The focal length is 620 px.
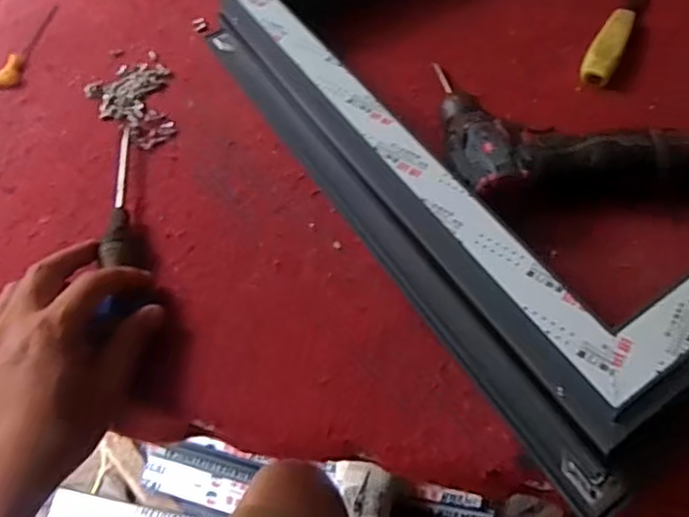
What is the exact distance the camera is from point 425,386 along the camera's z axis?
43.9 cm

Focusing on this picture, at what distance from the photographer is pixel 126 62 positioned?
680 mm

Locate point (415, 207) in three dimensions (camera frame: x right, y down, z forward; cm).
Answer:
(5.2, -3.8, 45.2)

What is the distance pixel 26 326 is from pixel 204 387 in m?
0.121

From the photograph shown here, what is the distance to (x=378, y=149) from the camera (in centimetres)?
48.0

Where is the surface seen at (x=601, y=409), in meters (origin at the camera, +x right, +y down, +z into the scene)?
(0.146, 0.085, 0.358)

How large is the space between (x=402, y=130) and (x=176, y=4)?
39.7cm

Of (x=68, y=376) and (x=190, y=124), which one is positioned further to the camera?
(x=190, y=124)

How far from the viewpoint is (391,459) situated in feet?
1.403

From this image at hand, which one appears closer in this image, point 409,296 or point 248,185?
point 409,296

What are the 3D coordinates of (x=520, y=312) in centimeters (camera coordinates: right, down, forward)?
(11.2, 3.3, 39.4)

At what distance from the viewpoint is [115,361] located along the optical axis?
44.4cm

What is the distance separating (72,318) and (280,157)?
0.737 feet

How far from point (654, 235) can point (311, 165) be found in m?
0.290

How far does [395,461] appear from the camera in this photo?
0.427 m

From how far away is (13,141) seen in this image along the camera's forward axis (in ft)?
2.039

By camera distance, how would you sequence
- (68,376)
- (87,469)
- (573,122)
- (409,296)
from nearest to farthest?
(68,376) < (409,296) < (573,122) < (87,469)

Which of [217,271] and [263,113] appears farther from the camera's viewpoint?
[263,113]

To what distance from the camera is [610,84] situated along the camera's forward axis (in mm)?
569

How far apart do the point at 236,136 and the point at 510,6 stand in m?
0.328

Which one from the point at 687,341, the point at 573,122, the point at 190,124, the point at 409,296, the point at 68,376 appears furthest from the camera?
the point at 190,124

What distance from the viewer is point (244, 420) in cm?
44.6

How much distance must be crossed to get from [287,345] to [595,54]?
0.399m
